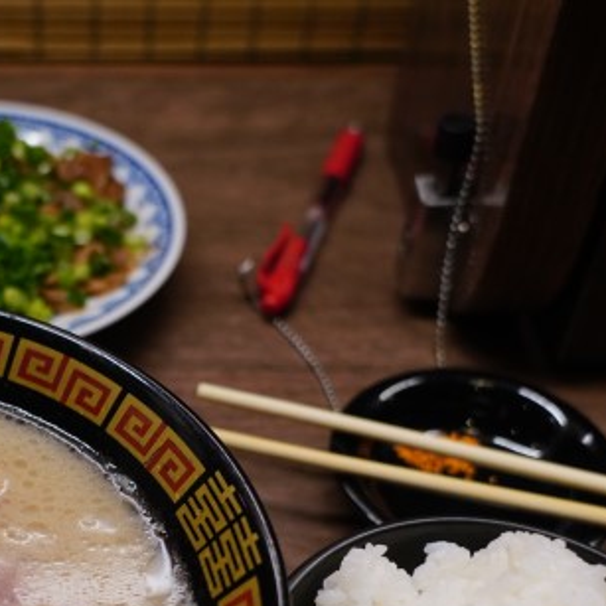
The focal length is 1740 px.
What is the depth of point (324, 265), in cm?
58.6
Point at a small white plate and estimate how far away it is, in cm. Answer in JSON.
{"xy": [34, 127], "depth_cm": 62.5}
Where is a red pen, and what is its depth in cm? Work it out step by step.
Location: (312, 231)
Edge pixels: (263, 312), (360, 129)
Size in pixels = √((360 − 263)² + (312 − 129)²) = 207 px
Real size ≈ 6.9 cm
Depth = focal length × real size / size in pixels = 1740 × 6.9 / 207 = 58.0 cm
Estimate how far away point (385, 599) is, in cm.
40.5
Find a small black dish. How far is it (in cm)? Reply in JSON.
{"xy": [480, 425], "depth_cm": 51.4}
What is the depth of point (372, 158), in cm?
63.5
